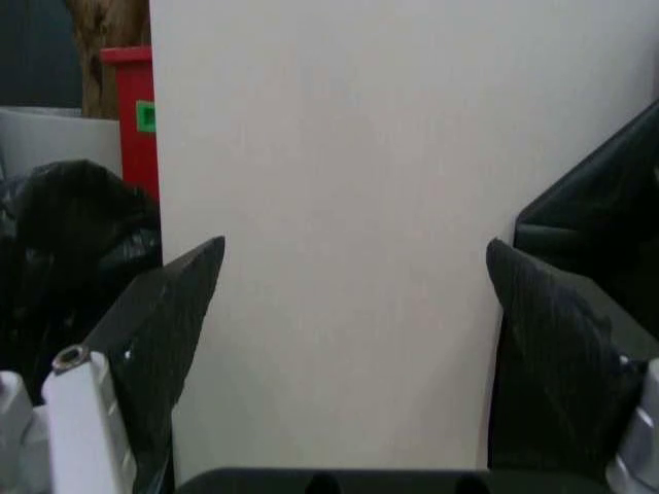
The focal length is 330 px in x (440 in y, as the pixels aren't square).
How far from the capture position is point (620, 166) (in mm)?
345

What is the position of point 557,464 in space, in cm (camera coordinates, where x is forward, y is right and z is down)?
(39.4, 26.9, 19.2)

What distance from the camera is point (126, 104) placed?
0.578 meters

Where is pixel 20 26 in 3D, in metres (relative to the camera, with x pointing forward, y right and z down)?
(0.835, -0.781, -0.419)

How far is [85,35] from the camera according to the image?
2.396 feet

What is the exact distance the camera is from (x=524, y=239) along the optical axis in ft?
1.230

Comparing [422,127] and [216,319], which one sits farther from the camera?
[216,319]

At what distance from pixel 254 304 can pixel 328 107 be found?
0.218 m

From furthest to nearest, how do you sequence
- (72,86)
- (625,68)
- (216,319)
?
(72,86) → (216,319) → (625,68)

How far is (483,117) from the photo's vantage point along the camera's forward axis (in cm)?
37.6

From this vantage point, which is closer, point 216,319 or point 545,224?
point 545,224

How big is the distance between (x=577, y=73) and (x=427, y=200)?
0.181m

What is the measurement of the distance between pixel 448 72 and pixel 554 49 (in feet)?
0.356

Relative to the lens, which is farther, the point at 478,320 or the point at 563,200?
the point at 478,320

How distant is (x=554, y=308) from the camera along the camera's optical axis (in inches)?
3.53

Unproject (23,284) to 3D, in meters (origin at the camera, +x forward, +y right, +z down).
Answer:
(0.380, -0.354, 0.032)

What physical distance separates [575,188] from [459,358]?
196mm

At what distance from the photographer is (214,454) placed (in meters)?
0.514

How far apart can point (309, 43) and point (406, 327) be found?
11.31 inches

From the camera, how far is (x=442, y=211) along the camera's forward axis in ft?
1.316

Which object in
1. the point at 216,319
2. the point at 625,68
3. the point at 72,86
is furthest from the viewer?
the point at 72,86

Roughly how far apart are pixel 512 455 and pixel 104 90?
3.036ft

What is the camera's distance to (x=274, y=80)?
40.0cm
